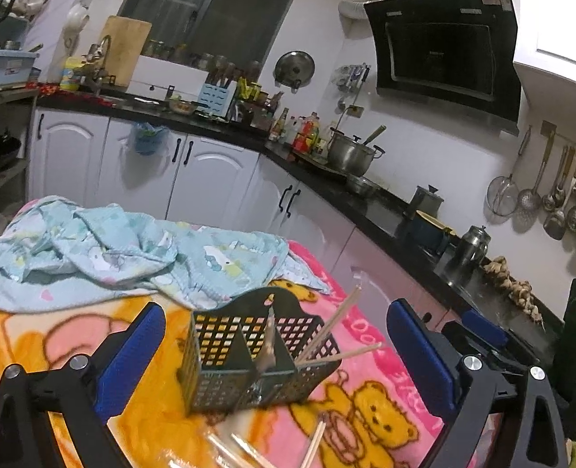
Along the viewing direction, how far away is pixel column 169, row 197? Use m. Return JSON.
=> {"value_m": 1.34}
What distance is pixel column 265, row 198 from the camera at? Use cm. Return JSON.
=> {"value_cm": 134}
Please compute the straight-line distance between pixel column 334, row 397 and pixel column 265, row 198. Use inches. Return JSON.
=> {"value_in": 42}
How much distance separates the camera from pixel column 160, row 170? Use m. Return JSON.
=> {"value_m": 1.24}
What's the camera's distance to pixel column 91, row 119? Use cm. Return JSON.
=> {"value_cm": 95}
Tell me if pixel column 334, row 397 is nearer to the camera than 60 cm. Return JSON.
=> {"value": true}
